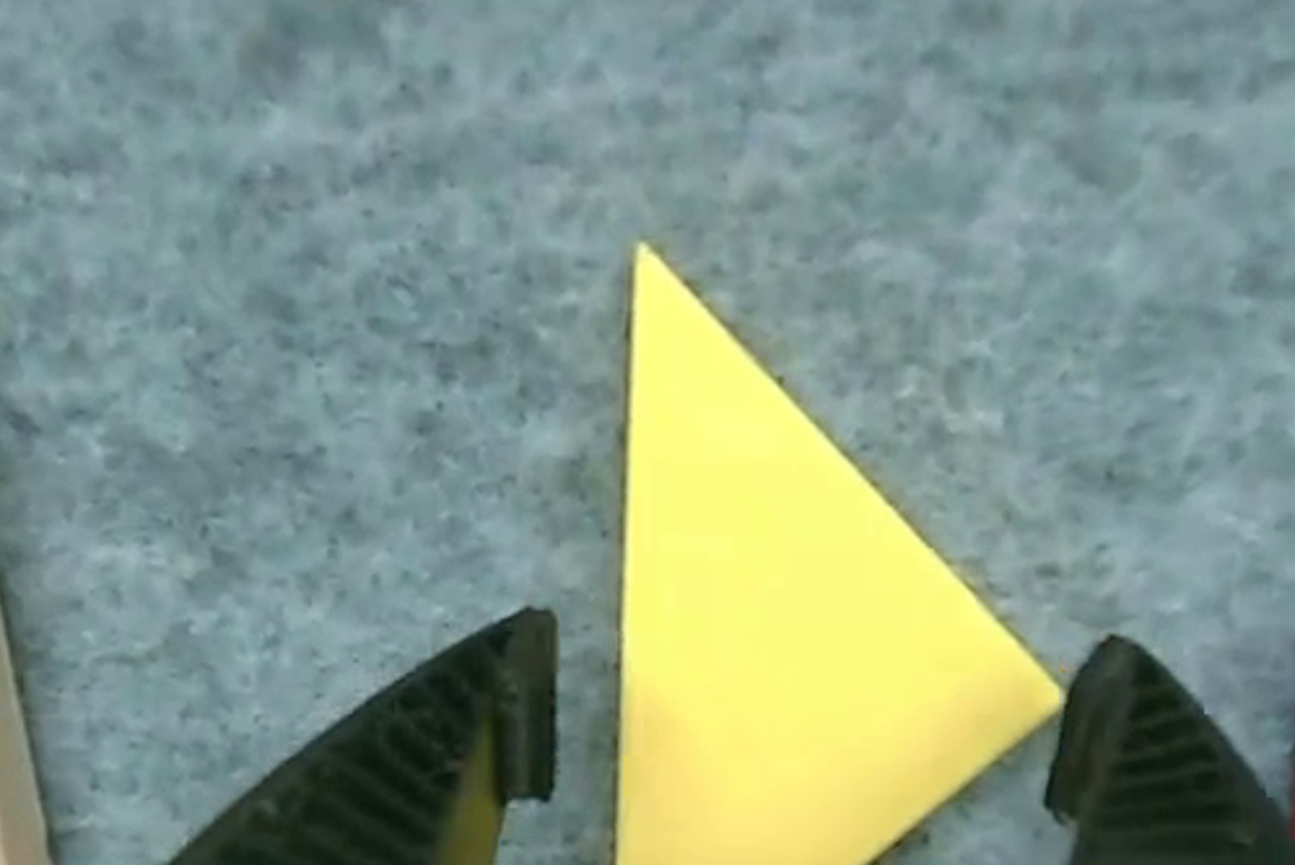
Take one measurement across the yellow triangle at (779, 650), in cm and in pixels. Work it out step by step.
Actual size ~ 4.4 cm
Opposite edges: (625, 646), (1029, 658)
Size in the image = sqrt((1029 - 625)**2 + (658 - 646)**2) = 404 px
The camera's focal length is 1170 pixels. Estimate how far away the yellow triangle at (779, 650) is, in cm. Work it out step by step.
Distance from the camera = focal length * actual size / size in the image = 1170 * 4.4 / 404 = 12.7 cm
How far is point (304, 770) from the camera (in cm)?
9.7
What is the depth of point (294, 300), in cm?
12.8
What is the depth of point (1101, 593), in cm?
13.3
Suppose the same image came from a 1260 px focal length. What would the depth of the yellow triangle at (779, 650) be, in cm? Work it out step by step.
Distance from the camera = focal length * actual size / size in the image = 1260 * 4.4 / 404 = 13.7 cm
